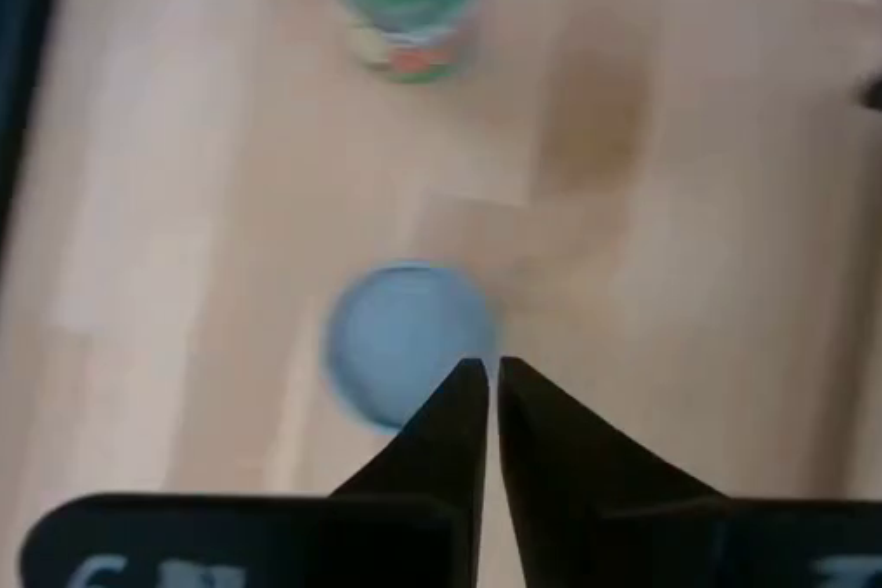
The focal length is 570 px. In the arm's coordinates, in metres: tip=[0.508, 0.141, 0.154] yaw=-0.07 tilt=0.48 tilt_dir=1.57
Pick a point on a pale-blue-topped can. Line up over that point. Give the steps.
Pale-blue-topped can: at (394, 338)
Where the gripper would land: (471, 364)
Gap right in the picture: about -0.030 m
Gap up in the picture: about 0.011 m
Picture right, in the arm's axes = (cos(yaw), sin(yaw)) = (cos(-0.07), sin(-0.07)) = (0.998, -0.070)
Picture up, in the arm's axes = (-sin(yaw), cos(yaw)) = (0.070, 0.998)
Move = gap right * picture right + gap up * picture up = -0.030 * (0.998, -0.070) + 0.011 * (0.070, 0.998) = (-0.029, 0.013) m
New position = tip + move = (0.508, 0.141) + (-0.029, 0.013) = (0.479, 0.154) m
Distance to move = sqrt((-0.029)^2 + 0.013^2) = 0.032 m
Lined up before moving (within 0.02 m)? 0.032 >= 0.02, so no
